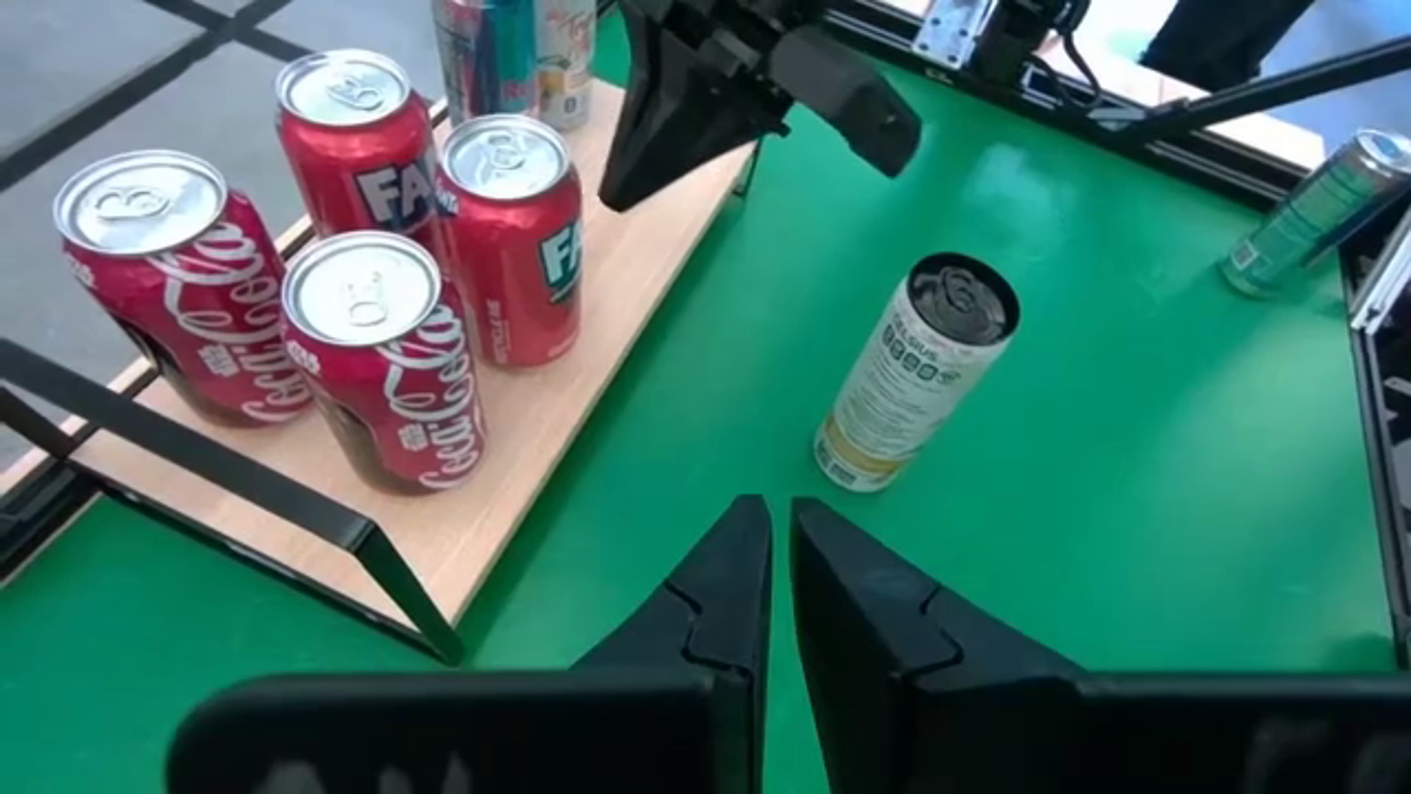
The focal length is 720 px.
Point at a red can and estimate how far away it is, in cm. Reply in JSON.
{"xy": [168, 250], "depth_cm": 25.1}
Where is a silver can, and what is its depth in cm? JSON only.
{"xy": [949, 323], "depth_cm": 31.5}
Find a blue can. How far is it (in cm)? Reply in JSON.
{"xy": [481, 98], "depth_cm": 38.9}
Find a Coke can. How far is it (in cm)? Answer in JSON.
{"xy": [375, 316], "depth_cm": 25.0}
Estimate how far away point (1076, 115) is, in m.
0.680
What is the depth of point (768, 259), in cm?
53.6
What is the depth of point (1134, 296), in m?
0.581
